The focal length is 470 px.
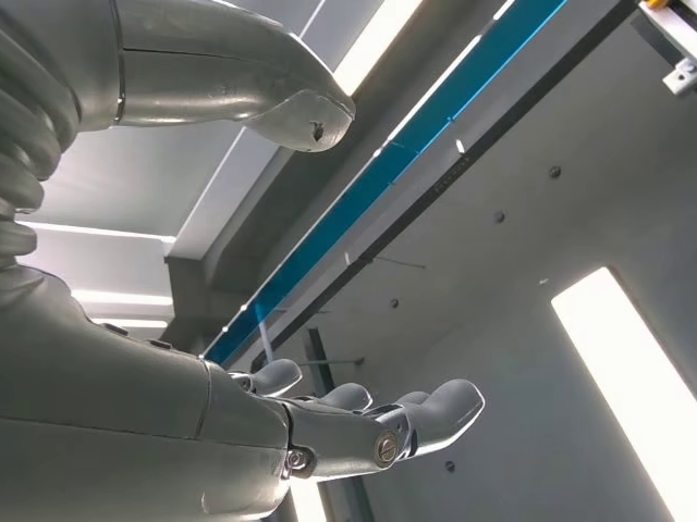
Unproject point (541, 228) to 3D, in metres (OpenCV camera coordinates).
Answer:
(0.717, -0.119, 1.732)

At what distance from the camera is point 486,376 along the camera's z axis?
1.80m

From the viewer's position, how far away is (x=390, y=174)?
5.066 feet

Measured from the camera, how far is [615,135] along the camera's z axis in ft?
5.24

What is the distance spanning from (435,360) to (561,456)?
1.919ft

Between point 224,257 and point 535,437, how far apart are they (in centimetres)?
160.3

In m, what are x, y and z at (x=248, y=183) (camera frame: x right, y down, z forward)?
(-0.466, -0.364, 2.208)

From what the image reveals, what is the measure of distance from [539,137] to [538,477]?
1.25m

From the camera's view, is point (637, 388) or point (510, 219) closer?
point (637, 388)

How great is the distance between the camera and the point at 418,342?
202.3cm

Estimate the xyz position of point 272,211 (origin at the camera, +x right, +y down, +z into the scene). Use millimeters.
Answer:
(-367, -240, 2292)

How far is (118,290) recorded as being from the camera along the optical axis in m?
2.07

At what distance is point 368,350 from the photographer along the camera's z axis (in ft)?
7.20

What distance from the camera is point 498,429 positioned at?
5.725 ft

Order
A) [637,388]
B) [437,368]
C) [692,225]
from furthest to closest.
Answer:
[437,368]
[692,225]
[637,388]

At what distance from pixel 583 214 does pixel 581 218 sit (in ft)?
0.04

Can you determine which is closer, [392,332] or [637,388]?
[637,388]

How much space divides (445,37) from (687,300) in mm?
1384

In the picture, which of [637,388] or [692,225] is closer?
[637,388]

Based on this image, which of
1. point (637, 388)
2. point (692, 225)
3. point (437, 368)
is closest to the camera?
point (637, 388)

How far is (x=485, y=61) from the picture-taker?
136.6 cm

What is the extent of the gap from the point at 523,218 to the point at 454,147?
0.40 meters

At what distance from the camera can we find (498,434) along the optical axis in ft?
5.72
